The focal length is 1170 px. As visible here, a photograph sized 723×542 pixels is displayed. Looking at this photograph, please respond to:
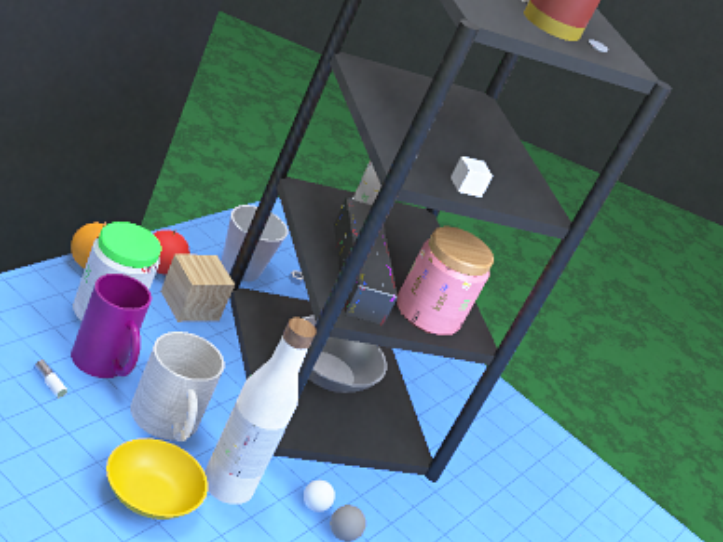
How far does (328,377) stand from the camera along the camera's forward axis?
1.507 metres

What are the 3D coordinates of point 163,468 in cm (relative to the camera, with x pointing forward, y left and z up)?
(127.6, 21.5, -21.4)

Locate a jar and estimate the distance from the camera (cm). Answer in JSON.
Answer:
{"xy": [444, 282], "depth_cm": 129.5}

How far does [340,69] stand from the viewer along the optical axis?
4.496 ft

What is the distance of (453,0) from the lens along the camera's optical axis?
1124 millimetres

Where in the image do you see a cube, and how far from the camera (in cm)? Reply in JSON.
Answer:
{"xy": [472, 176], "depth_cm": 121.6}

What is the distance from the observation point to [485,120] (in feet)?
4.654

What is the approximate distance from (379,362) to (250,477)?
12.33 inches

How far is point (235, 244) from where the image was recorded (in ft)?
5.264

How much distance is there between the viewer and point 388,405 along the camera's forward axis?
1.516m

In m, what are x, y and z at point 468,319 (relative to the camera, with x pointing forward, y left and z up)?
(1.397, -0.128, -0.058)

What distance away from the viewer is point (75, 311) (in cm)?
142.9

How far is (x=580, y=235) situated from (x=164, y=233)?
57.9 centimetres

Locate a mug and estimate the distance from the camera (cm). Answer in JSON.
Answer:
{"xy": [112, 326], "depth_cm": 132.3}

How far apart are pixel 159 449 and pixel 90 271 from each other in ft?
0.818

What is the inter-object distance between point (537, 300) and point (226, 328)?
441mm

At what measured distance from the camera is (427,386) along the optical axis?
161.0 cm
